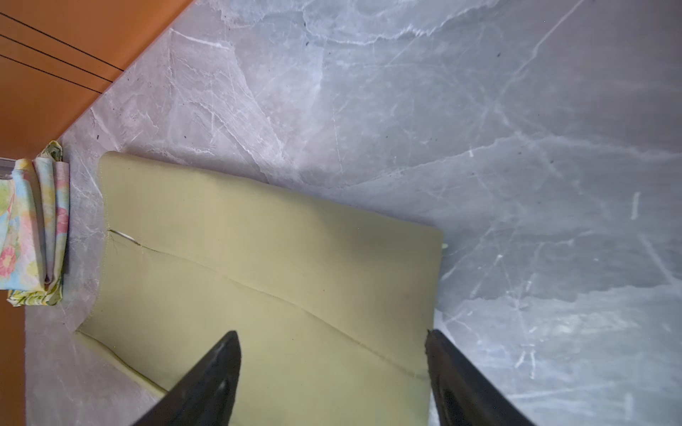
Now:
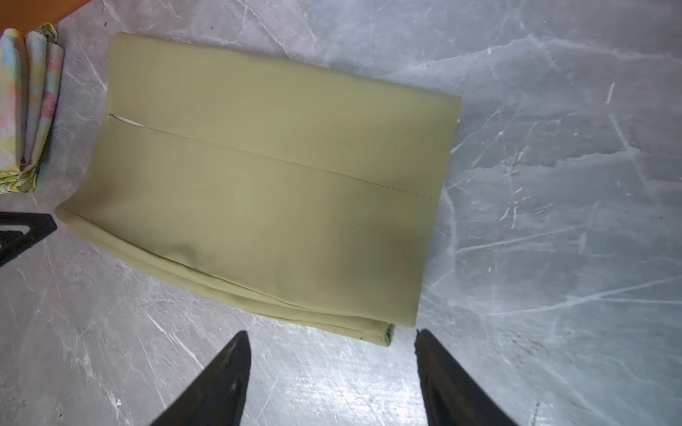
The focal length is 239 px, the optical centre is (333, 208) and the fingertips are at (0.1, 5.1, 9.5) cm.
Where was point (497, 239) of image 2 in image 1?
[515, 390]
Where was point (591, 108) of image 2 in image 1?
[612, 226]
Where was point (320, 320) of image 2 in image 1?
out of view
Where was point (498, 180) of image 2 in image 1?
[505, 315]
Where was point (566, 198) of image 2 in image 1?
[597, 343]
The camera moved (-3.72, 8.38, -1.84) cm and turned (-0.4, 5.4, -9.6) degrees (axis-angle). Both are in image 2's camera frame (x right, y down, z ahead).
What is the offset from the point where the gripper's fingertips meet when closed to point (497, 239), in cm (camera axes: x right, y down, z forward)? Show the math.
Same point in image 1: (515, 390)
Lens distortion: small
Corrected for the turn = (515, 390) rotated by (0.4, -5.4, 9.6) degrees = (451, 401)
Disparity in y = 401 - 239 = 162 px
Pixels from centre = 401 - 208 = 193 px
Depth = (focal length * move down - pixels from centre * move ahead) / disparity = (239 * 8.38 - 193 * (-1.84)) / 162 = (2002.82 - (-355.12)) / 162 = 2357.94 / 162 = 14.6 cm
Right of the camera = (x - centre x) * depth / focal length = (497 - 333) * 14.6 / 239 = 10.0 cm
Down from the camera = (y - centre y) * depth / focal length = (239 - 208) * 14.6 / 239 = 1.9 cm
Offset = (right, down, depth) - fingertips = (10.0, 1.9, 14.6) - (0.1, 5.1, 9.5) = (9.9, -3.2, 5.1) cm
If I closed now, would that point be between the fingertips? no
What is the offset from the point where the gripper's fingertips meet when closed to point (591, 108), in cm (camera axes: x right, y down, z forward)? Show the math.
Same point in image 1: (612, 226)
Lens distortion: small
Corrected for the turn = (612, 226) rotated by (0.4, -5.4, 9.6) degrees = (558, 263)
Disparity in y = 263 - 108 = 155 px
Pixels from centre = 263 - 208 = 55 px
Depth = (focal length * move down - pixels from centre * move ahead) / disparity = (239 * 8.38 - 55 * (-1.84)) / 155 = (2002.82 - (-101.2)) / 155 = 2104.02 / 155 = 13.6 cm
Right of the camera ~ 14.7 cm
Down from the camera ~ -5.2 cm
Offset = (right, down, depth) - fingertips = (14.7, -5.2, 13.6) - (0.1, 5.1, 9.5) = (14.6, -10.3, 4.1) cm
If I closed now, would that point be between the fingertips? no
